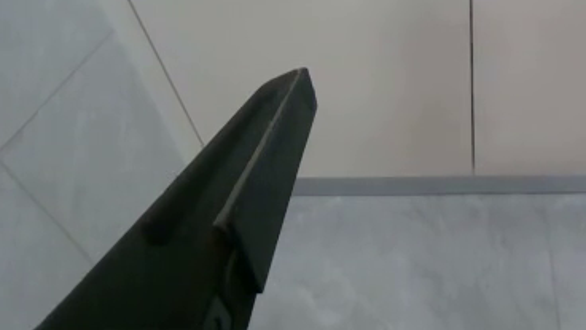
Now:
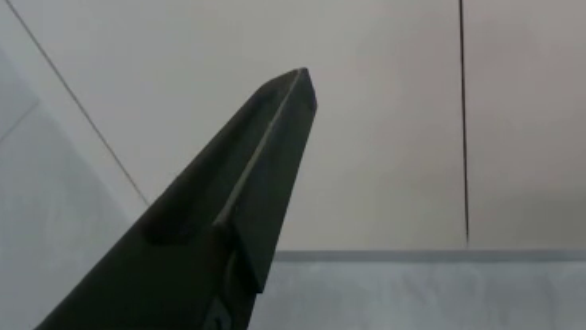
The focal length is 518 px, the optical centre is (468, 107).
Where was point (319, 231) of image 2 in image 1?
[340, 162]
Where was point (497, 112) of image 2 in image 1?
[499, 39]
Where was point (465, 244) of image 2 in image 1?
[472, 171]
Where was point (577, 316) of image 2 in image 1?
[570, 239]
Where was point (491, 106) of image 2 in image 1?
[494, 33]
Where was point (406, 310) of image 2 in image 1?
[418, 235]
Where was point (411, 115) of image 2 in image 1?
[427, 42]
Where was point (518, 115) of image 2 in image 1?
[517, 42]
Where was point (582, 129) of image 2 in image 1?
[571, 56]
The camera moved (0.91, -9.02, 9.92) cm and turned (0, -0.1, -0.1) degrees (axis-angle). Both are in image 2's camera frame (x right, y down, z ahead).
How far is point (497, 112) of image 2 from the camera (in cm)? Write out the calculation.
Same point in image 1: (499, 39)
Lens distortion: small
With the camera's turn undone = (499, 39) rotated by (0, 0.1, 0.1) degrees = (500, 39)
Parallax in y = 39 - 112 = -73 px
Pixels from centre = 39 - 107 = -68 px
Depth = (focal length * move down - pixels from centre * move ahead) / parallax = (518 * (-9.02) - (-68) * 9.92) / (-73) = (-4672.36 - (-674.56)) / (-73) = -3997.8 / (-73) = 54.8 cm
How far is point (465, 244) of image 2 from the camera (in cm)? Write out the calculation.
Same point in image 1: (472, 171)
Lens distortion: small
With the camera's turn undone = (472, 171) rotated by (0, 0.1, 0.1) degrees = (473, 171)
Parallax in y = 171 - 244 = -73 px
Pixels from centre = 171 - 107 = 64 px
Depth = (focal length * move down - pixels from centre * move ahead) / parallax = (518 * (-9.02) - 64 * 9.92) / (-73) = (-4672.36 - 634.88) / (-73) = -5307.24 / (-73) = 72.7 cm
